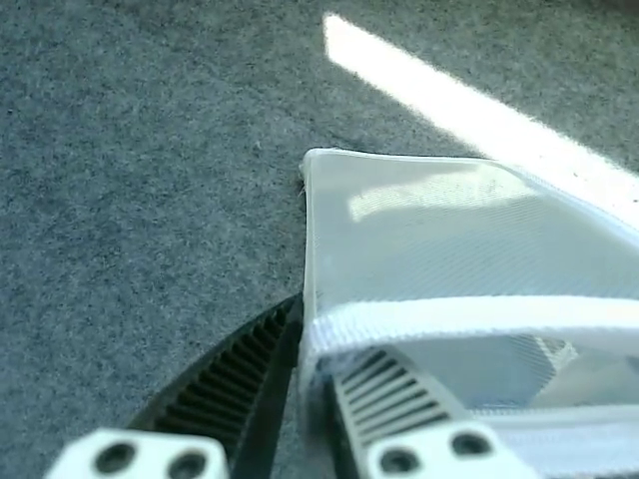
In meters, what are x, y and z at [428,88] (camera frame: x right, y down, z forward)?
(0.075, -0.102, 0.310)

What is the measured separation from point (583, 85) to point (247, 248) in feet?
0.837

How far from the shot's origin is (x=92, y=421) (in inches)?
9.89

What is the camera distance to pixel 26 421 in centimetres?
25.0

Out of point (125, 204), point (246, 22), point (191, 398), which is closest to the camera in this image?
point (191, 398)

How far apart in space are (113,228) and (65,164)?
0.055m

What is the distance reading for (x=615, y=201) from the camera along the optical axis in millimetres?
290

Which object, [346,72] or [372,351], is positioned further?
[346,72]

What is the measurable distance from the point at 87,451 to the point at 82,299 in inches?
8.71

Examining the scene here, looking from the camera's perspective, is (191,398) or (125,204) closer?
(191,398)

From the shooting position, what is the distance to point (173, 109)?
30.1 cm

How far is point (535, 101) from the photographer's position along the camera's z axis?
0.308 m

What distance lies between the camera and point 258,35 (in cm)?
31.8

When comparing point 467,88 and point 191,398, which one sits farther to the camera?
point 467,88

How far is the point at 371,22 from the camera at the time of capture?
0.323 metres

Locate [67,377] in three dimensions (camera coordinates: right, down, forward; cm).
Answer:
(-14.3, 8.0, 25.7)

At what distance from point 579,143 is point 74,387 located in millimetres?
347

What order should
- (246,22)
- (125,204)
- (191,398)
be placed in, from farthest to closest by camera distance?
(246,22) > (125,204) > (191,398)

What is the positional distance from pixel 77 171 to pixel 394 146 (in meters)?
0.205

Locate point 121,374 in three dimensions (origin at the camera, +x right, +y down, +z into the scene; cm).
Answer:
(-11.3, 7.8, 25.8)

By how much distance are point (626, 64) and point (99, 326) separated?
1.278 feet

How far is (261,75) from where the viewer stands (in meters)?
0.310

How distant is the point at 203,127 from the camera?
0.980ft
